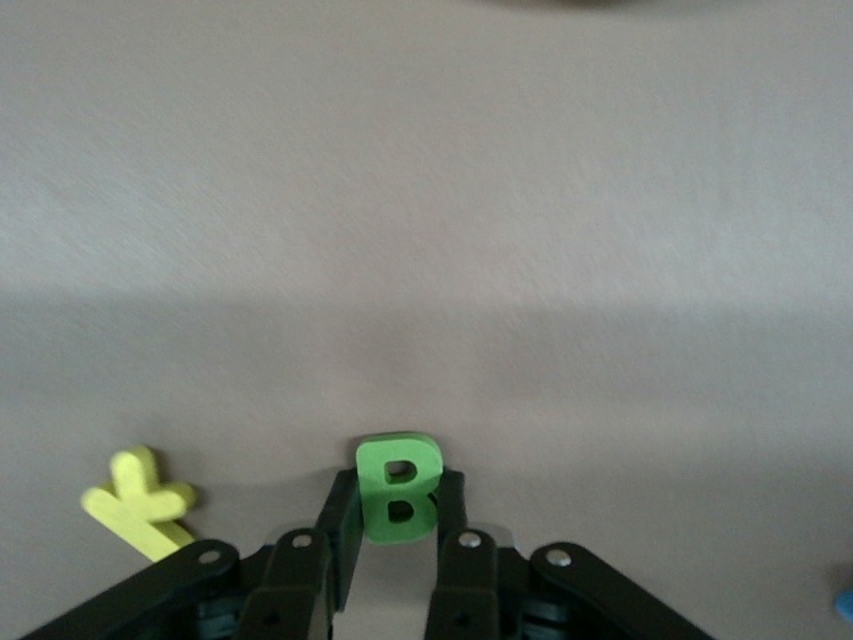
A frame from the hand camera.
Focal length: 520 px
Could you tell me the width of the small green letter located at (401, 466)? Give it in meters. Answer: 0.02m
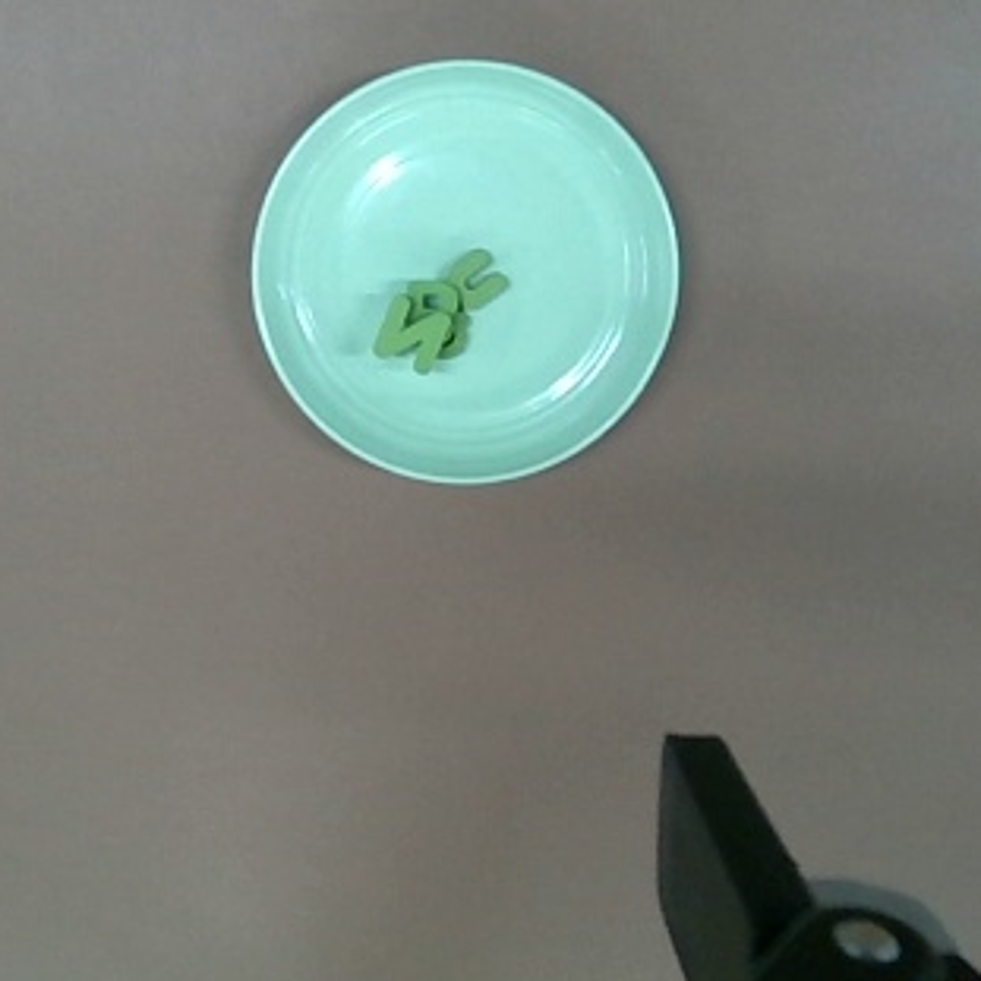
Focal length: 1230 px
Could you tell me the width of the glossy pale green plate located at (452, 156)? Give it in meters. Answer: 0.20m
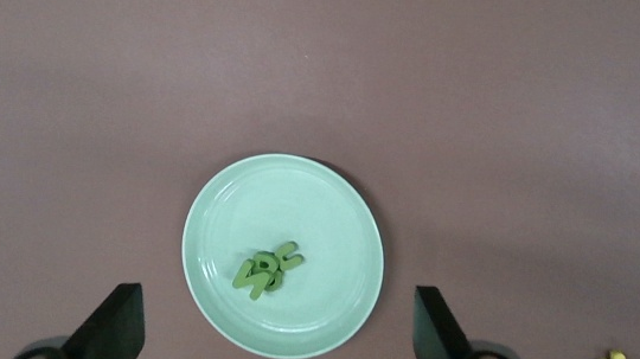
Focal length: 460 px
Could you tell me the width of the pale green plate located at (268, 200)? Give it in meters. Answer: 0.20m
